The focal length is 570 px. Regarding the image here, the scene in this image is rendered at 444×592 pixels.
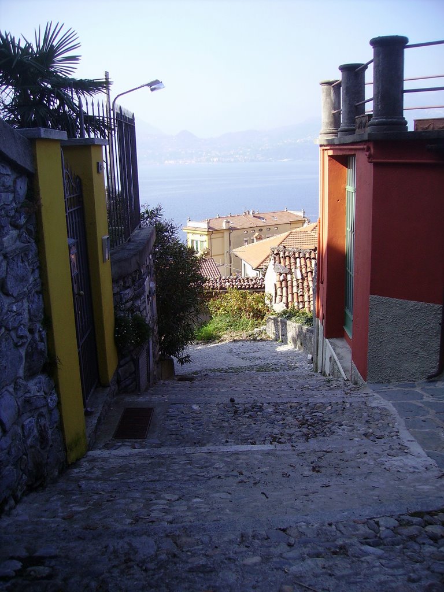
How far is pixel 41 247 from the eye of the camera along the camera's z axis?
378 cm

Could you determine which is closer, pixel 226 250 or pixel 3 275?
pixel 3 275

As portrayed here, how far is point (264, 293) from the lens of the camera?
23.8m

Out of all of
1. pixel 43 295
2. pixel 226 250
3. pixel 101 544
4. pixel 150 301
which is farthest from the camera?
pixel 226 250

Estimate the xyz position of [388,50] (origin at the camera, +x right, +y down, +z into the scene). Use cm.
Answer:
(173, -256, 591)

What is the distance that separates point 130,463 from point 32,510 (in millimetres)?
1123

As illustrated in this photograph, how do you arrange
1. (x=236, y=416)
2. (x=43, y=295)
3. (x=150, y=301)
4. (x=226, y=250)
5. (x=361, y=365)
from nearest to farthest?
(x=43, y=295), (x=236, y=416), (x=361, y=365), (x=150, y=301), (x=226, y=250)

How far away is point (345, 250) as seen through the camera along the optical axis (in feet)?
30.7

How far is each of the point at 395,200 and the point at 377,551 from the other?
4.08m

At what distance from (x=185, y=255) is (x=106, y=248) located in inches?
190

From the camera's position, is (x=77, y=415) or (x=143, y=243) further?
(x=143, y=243)

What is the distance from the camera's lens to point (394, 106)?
596 cm

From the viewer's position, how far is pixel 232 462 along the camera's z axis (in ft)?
14.3

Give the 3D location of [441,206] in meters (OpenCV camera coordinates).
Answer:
(2.27, -0.93, 5.86)

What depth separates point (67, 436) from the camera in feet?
13.6

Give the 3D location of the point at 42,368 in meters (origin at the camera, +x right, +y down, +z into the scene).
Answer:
(-1.21, 0.49, 3.82)

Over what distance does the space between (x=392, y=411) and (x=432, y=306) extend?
4.40 ft

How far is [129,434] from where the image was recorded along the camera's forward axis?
5324mm

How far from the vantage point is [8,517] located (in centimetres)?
319

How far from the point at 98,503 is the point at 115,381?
2951mm

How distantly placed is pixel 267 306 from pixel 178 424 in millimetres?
17094

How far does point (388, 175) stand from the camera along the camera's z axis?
6.04m

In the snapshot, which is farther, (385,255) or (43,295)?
(385,255)
